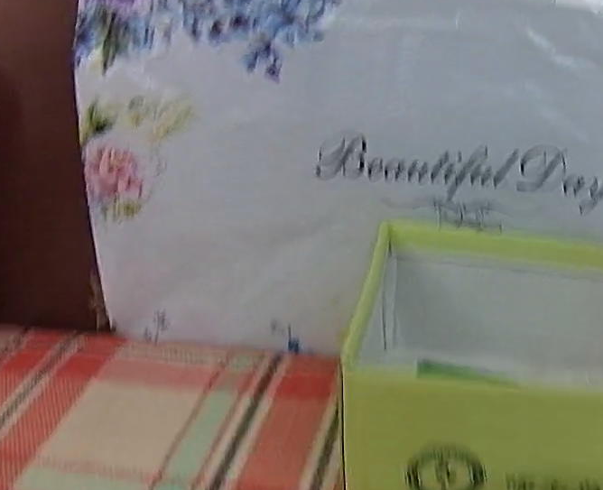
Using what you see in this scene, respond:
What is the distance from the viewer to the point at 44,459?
0.35 m

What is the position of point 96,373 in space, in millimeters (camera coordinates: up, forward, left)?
(-79, 431, 139)

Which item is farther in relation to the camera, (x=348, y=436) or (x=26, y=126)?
(x=26, y=126)

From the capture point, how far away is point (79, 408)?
394 mm

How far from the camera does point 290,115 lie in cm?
39.7

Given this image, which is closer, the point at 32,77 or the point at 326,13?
the point at 326,13

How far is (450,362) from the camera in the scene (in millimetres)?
425

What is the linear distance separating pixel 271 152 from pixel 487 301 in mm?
164

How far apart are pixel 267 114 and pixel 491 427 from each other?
0.751 feet

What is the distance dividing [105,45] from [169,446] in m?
0.25

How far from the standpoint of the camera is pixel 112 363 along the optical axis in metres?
0.44

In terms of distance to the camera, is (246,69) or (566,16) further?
(246,69)

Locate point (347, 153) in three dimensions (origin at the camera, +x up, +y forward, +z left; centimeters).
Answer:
(5.5, 40.0, -2.6)

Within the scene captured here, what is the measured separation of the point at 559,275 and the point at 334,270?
142 mm

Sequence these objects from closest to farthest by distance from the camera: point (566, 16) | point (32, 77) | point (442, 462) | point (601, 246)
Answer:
point (442, 462) → point (566, 16) → point (601, 246) → point (32, 77)

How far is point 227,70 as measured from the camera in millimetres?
394

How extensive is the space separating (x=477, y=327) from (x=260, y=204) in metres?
0.16

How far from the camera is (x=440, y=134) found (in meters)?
0.38

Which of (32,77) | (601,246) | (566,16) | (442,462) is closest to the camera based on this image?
(442,462)

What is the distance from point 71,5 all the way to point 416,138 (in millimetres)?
239

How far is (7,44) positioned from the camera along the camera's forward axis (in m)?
0.42

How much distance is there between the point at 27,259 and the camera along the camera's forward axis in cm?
47.7

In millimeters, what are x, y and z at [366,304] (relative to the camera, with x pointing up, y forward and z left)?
(-28, 316, -30)
